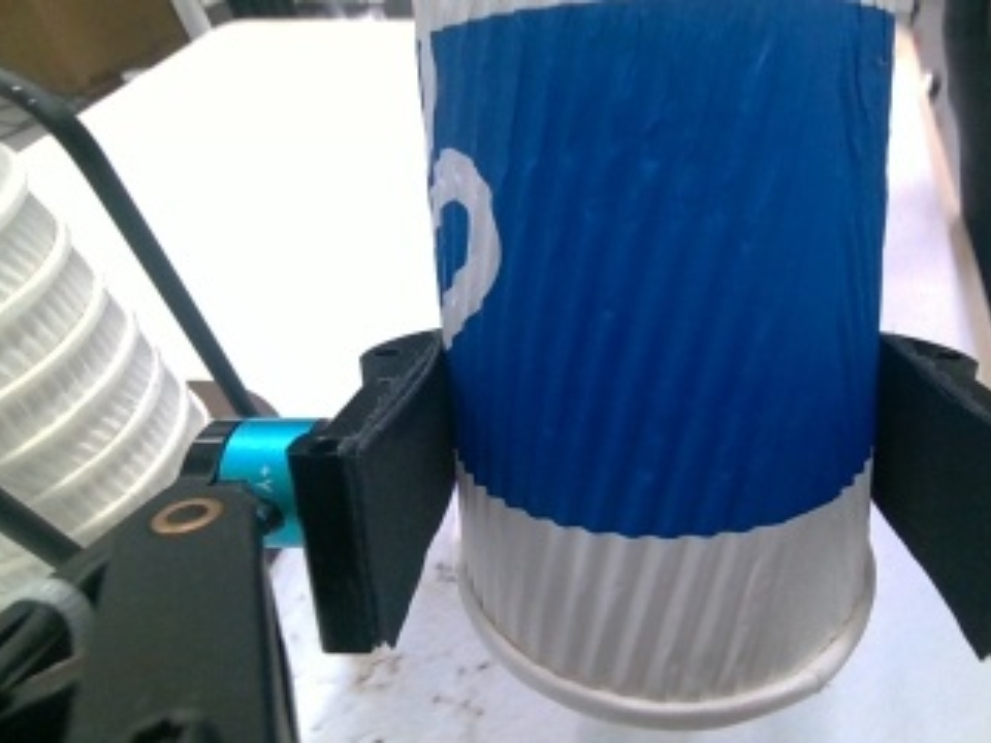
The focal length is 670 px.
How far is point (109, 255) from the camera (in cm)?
32.6
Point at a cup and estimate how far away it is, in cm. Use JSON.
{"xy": [654, 311], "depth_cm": 7.2}
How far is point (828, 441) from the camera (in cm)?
8.1
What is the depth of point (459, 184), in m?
0.077
